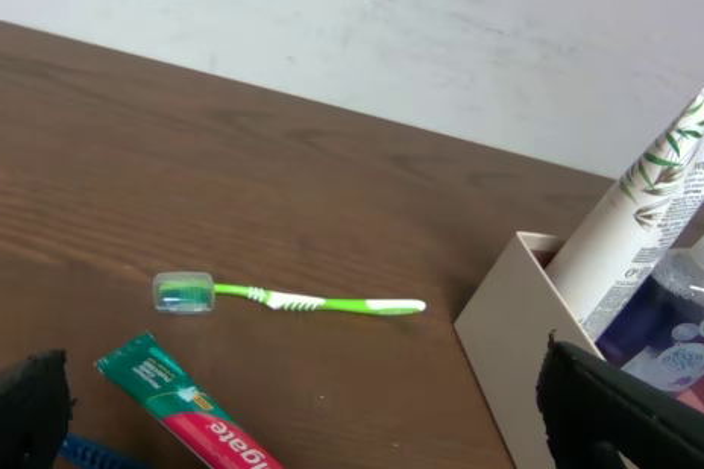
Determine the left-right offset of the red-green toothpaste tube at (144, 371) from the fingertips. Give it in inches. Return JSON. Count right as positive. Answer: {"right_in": -3.1}
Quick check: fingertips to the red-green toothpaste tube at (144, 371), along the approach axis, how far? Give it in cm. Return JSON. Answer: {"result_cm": 11.8}
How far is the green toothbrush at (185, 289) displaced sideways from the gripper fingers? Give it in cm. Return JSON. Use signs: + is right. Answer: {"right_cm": -6.8}
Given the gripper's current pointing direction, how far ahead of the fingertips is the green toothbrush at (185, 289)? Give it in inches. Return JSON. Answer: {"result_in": 7.1}
